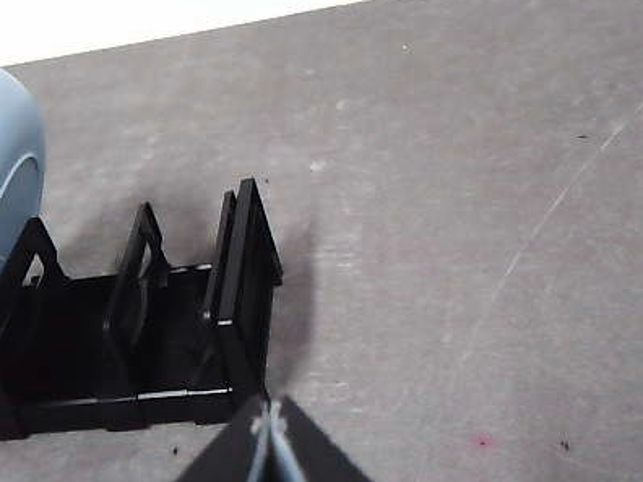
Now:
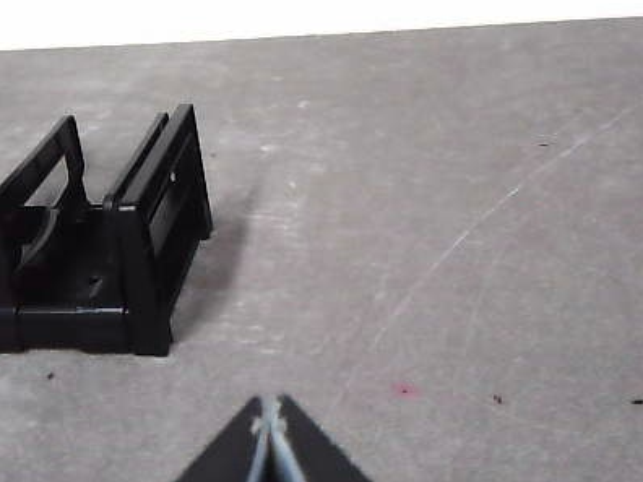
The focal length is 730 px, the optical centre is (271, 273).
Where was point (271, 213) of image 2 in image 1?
[333, 248]
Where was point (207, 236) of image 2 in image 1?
[279, 282]
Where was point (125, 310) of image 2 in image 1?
[229, 389]
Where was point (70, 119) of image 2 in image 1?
[146, 206]
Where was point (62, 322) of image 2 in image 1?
[176, 402]
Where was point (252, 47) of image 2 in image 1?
[278, 31]
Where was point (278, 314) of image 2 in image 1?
[359, 366]
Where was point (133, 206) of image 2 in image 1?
[230, 320]
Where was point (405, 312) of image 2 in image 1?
[472, 355]
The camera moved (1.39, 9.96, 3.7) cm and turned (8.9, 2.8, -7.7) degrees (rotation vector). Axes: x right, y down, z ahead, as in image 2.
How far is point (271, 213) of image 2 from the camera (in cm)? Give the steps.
Same point in image 1: (333, 248)
Lens distortion: small
Without the rotation = (333, 248) rotated by (-8.9, -2.8, 7.7) degrees = (293, 368)
Parallax in y = 368 - 213 = 155 px
Pixels from centre = 368 - 273 = 95 px
Depth = (focal length · move down - pixels from centre · move ahead) / parallax = (730 · 9.96 - 95 · 3.7) / 155 = (7270.8 - 351.5) / 155 = 6919.3 / 155 = 44.6 cm
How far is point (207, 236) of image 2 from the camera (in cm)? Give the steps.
Same point in image 1: (279, 282)
Lens distortion: small
Without the rotation = (279, 282) rotated by (-8.9, -2.8, 7.7) degrees = (234, 395)
Parallax in y = 395 - 236 = 159 px
Pixels from centre = 395 - 273 = 122 px
Depth = (focal length · move down - pixels from centre · move ahead) / parallax = (730 · 9.96 - 122 · 3.7) / 159 = (7270.8 - 451.4) / 159 = 6819.4 / 159 = 42.9 cm
